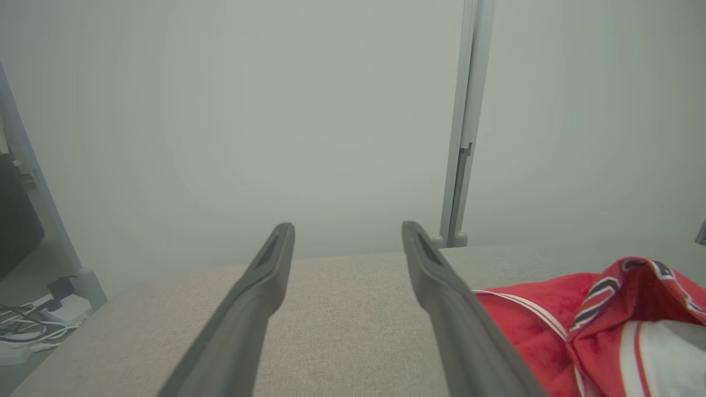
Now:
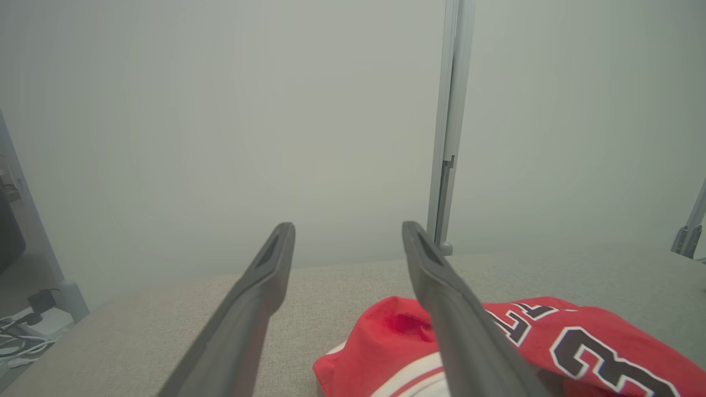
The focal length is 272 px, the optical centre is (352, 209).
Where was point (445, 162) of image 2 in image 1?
[462, 149]
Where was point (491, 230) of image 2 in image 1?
[507, 220]
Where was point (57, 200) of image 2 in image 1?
[72, 190]
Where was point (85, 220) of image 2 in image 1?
[100, 210]
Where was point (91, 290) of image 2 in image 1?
[108, 278]
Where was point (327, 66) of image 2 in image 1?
[341, 51]
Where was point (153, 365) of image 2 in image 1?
[170, 355]
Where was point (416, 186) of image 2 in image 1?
[430, 175]
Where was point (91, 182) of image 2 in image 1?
[105, 171]
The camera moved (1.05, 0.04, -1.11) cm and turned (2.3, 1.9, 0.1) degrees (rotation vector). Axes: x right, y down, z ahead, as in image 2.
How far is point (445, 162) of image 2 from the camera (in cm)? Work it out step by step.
Match in image 1: (462, 149)
Lens distortion: small
Corrected for the turn = (462, 149) rotated by (-2.3, -1.9, -0.1) degrees = (451, 161)
Parallax in x = 451 - 445 = 6 px, too small to triangulate
Estimated depth ~ 74.0 cm
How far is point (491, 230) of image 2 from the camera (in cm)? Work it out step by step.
Match in image 1: (507, 220)
Lens distortion: small
Corrected for the turn = (507, 220) rotated by (-2.3, -1.9, -0.1) degrees = (496, 230)
Parallax in x = 496 - 491 = 5 px, too small to triangulate
Estimated depth ~ 83.0 cm
